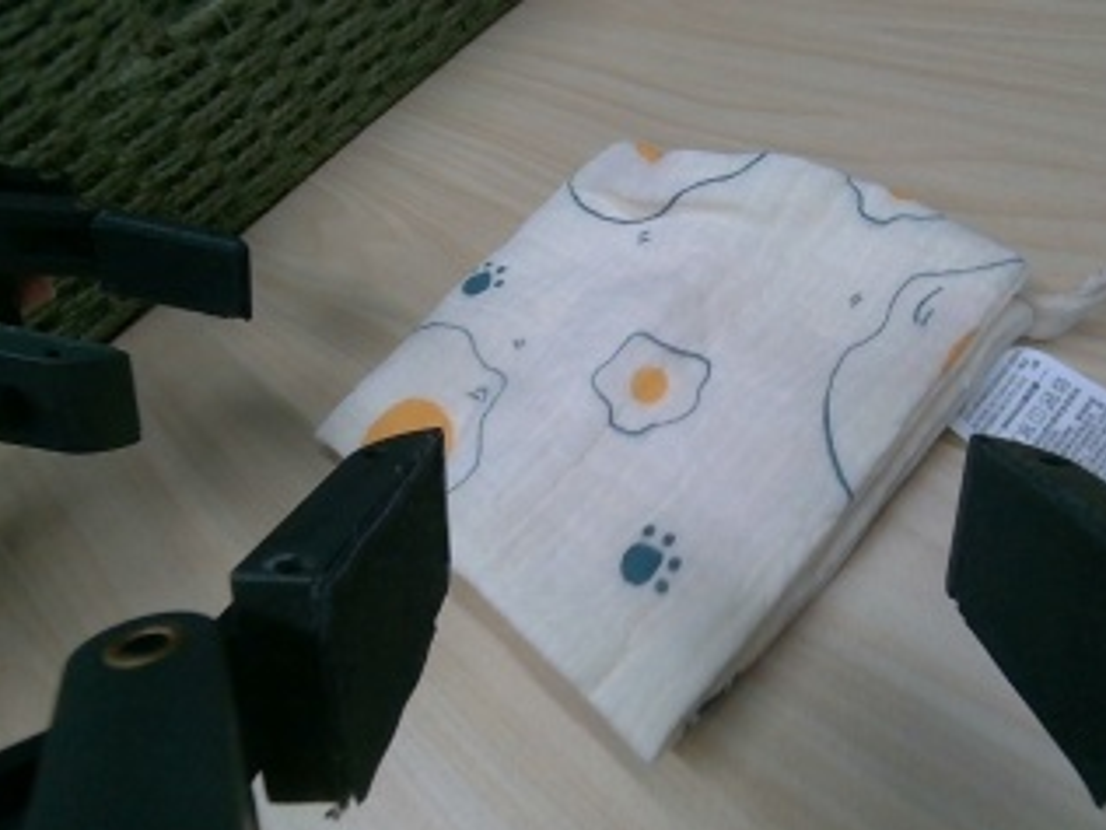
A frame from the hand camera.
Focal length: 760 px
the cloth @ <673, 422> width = 14.8cm.
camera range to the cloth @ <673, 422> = 19.2cm.
